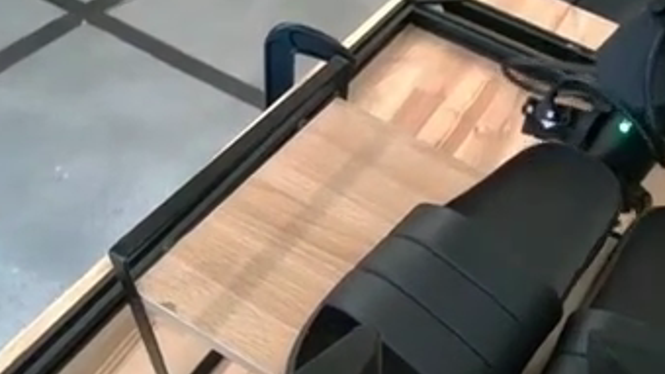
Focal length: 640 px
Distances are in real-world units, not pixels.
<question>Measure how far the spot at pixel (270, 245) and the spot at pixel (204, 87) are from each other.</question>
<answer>Roughly 1.78 m</answer>
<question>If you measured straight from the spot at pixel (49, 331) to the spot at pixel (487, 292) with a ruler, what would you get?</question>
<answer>Roughly 0.34 m</answer>
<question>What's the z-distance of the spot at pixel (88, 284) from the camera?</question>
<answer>Roughly 0.52 m</answer>
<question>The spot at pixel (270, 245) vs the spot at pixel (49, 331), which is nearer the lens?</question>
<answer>The spot at pixel (270, 245)</answer>
